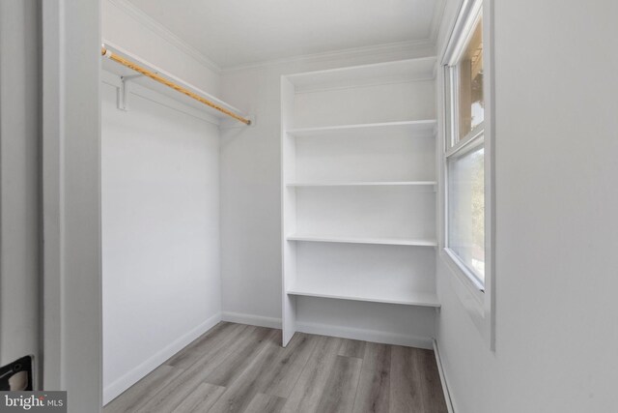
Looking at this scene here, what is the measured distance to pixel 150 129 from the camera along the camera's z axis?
6.74 ft

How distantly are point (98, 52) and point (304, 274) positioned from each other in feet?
7.74

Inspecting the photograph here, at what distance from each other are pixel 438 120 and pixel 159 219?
2.20 meters

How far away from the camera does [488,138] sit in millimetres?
943

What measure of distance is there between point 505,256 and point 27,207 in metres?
1.07

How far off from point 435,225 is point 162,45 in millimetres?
2625

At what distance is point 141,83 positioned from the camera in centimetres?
193

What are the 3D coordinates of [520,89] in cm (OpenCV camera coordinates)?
(56, -31, 74)

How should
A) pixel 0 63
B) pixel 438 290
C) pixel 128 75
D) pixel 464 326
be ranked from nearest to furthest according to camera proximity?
1. pixel 0 63
2. pixel 464 326
3. pixel 128 75
4. pixel 438 290

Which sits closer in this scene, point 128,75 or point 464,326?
point 464,326

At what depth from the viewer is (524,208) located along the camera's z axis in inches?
28.6

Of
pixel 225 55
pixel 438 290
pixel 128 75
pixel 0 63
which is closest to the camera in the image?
pixel 0 63

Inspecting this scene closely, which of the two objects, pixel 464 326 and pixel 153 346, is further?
pixel 153 346

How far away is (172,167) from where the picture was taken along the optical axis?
7.43 feet

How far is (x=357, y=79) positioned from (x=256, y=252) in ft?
6.10

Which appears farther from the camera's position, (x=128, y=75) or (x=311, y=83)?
(x=311, y=83)

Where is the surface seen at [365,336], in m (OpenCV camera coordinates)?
(0.50, 1.14, 2.46)

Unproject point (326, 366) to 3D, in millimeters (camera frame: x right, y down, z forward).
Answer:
(134, 1194, 2090)

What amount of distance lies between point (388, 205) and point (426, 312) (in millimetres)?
952

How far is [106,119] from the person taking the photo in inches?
68.5

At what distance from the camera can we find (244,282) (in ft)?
9.21

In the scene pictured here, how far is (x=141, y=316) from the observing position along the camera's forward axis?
6.58 feet

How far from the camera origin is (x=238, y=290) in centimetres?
283
